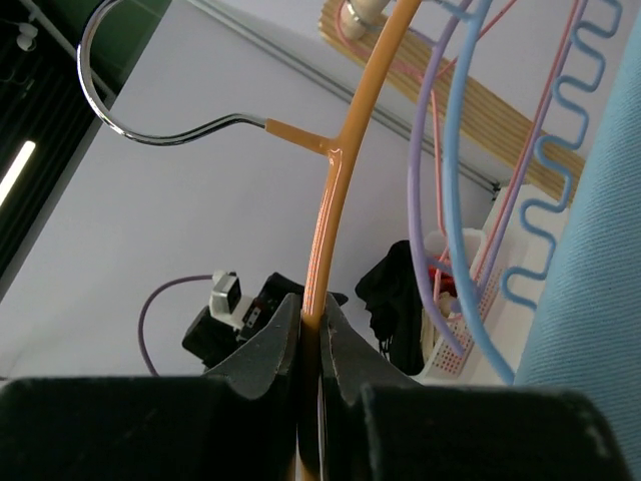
**What's the camera depth reading for the point at 495,311 in centimeters? Return JSON.**
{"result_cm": 83}

**Guess how far the point at 66,402 is from the lens. In centimeters, please. Return JSON.**
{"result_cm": 3}

**The point at 305,347 or the point at 281,289, farther from camera? Return JSON.**
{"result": "point at 281,289"}

**Which of the point at 617,103 and the point at 379,213 is at the greater distance from the camera? Return JSON.**
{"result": "point at 379,213"}

